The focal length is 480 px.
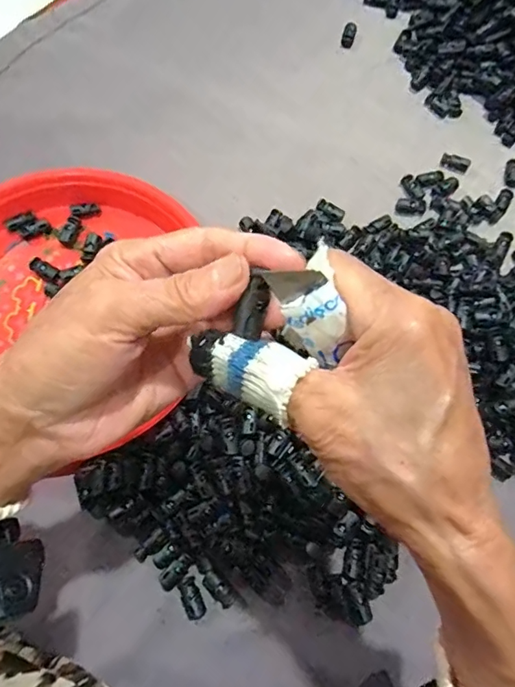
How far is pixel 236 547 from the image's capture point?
1.157 feet

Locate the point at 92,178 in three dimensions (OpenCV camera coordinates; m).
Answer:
(-0.153, -0.153, 0.451)

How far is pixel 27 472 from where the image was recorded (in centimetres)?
20.4

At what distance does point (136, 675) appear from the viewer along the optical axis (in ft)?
1.110

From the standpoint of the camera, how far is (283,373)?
168 mm

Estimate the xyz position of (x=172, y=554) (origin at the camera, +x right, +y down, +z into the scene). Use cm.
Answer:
(-6.2, 15.5, 35.7)

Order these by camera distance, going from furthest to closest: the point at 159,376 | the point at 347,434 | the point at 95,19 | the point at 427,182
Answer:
the point at 95,19 > the point at 427,182 > the point at 159,376 > the point at 347,434

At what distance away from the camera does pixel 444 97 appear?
508mm

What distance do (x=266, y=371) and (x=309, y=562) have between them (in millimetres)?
246

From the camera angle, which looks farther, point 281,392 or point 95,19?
point 95,19

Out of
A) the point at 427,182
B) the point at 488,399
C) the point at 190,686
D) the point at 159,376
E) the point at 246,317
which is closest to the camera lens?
the point at 246,317

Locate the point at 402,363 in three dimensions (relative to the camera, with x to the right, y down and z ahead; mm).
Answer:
(47, 7, 158)

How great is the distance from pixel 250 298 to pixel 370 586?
0.894ft

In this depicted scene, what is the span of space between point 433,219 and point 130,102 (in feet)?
1.113

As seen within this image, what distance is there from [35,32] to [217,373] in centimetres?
53.8

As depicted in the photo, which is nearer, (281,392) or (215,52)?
(281,392)

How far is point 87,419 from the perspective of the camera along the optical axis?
0.632 feet

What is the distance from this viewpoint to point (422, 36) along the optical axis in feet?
1.714

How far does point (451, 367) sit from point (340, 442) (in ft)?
0.146

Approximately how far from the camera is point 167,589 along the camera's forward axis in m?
0.355

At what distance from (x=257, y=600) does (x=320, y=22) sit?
0.592 metres

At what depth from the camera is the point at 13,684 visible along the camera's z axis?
303 millimetres
